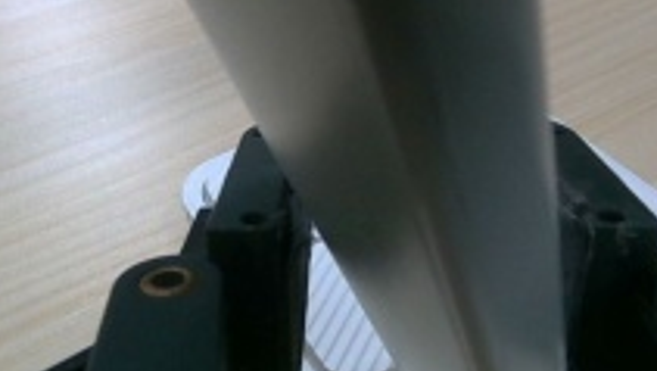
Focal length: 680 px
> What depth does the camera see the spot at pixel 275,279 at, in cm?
Roughly 7.7 cm.
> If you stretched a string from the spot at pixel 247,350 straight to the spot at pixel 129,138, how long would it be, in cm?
About 19.7 cm apart.
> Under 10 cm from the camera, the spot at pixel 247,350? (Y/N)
Y
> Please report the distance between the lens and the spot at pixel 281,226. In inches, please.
Roughly 3.1 in.
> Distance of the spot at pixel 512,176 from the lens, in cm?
5.1 cm or so.
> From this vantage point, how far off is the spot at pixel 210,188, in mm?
It's roughly 207 mm from the lens.
